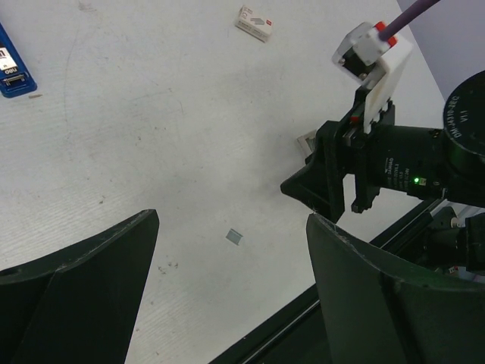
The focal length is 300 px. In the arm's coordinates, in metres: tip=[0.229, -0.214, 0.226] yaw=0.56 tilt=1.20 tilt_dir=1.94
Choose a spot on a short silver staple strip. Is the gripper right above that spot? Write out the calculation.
Short silver staple strip: at (236, 237)
Where the gripper would land: (158, 244)
Offset right in the picture ≈ 0.094 m
Offset up in the picture ≈ 0.013 m
Picture right, in the arm's axes = (cos(yaw), sin(yaw)) = (cos(0.56), sin(0.56)) = (0.847, 0.531)
Picture up, in the arm's axes = (-sin(yaw), cos(yaw)) = (-0.531, 0.847)
Move = offset right · picture right + offset up · picture up = 0.094 · (0.847, 0.531) + 0.013 · (-0.531, 0.847) = (0.073, 0.061) m
Goal = tip + move = (0.229, -0.214) + (0.073, 0.061) = (0.302, -0.153) m
Length of the move = √(0.073² + 0.061²) = 0.095 m
Lined up (within 0.02 m)? 0.095 ≥ 0.02, so no
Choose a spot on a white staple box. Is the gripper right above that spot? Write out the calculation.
White staple box: at (255, 23)
Where the gripper would land: (158, 244)
Offset right in the picture ≈ 0.107 m
Offset up in the picture ≈ 0.320 m
Picture right, in the arm's axes = (cos(yaw), sin(yaw)) = (cos(0.56), sin(0.56)) = (0.847, 0.531)
Picture up, in the arm's axes = (-sin(yaw), cos(yaw)) = (-0.531, 0.847)
Move = offset right · picture right + offset up · picture up = 0.107 · (0.847, 0.531) + 0.320 · (-0.531, 0.847) = (-0.079, 0.328) m
Goal = tip + move = (0.229, -0.214) + (-0.079, 0.328) = (0.150, 0.114) m
Length of the move = √((-0.079)² + 0.328²) = 0.337 m
Lined up (within 0.02 m)? 0.337 ≥ 0.02, so no
